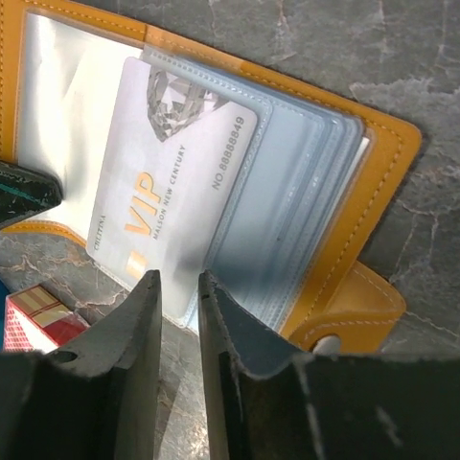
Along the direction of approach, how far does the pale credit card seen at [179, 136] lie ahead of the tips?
35 millimeters

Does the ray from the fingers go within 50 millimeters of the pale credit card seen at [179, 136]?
yes

